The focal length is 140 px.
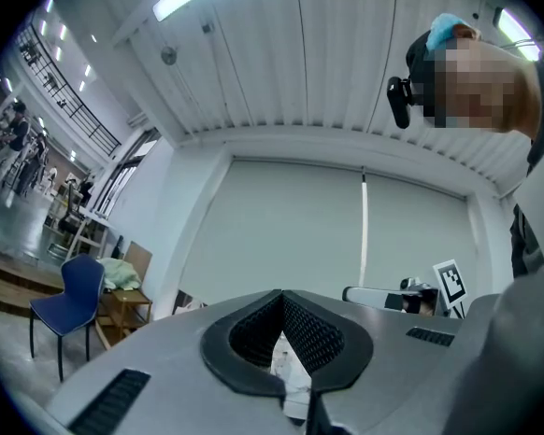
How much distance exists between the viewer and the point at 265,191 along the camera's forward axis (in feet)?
5.011

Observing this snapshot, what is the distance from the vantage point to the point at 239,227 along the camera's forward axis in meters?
1.405

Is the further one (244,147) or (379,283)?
(244,147)

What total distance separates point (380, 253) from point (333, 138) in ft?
4.084

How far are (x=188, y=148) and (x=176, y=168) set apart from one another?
1.375 ft

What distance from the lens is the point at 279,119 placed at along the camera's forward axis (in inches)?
59.21

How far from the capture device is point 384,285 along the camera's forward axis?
36.38 inches

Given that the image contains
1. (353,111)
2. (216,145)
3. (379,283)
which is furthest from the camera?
(216,145)

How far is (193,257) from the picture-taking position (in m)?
1.367

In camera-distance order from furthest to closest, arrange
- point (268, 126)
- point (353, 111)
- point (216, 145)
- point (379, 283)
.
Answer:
point (216, 145) > point (268, 126) > point (353, 111) > point (379, 283)

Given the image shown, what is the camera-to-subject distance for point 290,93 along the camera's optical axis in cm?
117.6

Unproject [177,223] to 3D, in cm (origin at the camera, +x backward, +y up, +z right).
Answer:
(-135.7, -6.0, -101.4)

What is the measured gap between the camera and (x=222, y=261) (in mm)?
1288

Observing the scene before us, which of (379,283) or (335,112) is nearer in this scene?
(379,283)

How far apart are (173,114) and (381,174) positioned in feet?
9.809

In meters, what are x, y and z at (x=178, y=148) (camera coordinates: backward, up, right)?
(-2.038, 1.172, -1.596)

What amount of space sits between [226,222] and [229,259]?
39.8 centimetres

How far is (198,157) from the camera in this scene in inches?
70.12

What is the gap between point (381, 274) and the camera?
3.163 ft

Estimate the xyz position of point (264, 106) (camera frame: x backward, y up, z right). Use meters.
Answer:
(-1.379, 1.262, -0.089)

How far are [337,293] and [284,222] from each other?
0.782 metres

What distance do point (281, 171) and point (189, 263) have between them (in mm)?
1457
